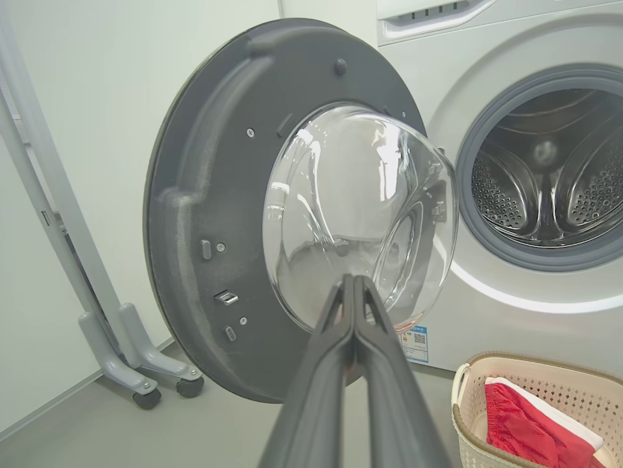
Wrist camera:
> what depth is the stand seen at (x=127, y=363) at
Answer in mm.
Approximately 878 mm
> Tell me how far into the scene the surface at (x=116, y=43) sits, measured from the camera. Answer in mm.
Approximately 756 mm
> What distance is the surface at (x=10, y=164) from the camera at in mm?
Approximately 683 mm
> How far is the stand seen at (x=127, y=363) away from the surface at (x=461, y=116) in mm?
Approximately 975 mm
